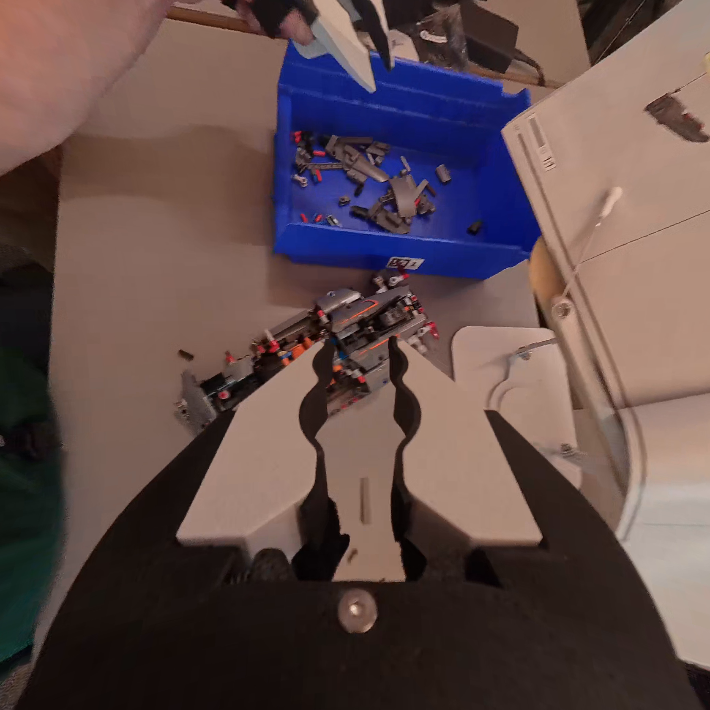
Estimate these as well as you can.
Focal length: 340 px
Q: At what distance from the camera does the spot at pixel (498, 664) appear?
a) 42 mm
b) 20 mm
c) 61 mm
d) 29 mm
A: a
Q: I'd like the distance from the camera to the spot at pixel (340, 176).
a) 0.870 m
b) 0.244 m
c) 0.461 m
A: c
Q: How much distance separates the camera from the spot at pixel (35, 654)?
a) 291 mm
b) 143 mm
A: a
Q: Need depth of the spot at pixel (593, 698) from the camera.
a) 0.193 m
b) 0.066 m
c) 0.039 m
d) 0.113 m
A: c
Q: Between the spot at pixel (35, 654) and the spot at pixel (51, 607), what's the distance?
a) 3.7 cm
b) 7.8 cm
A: a
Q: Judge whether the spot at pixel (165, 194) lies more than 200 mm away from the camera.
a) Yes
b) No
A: a
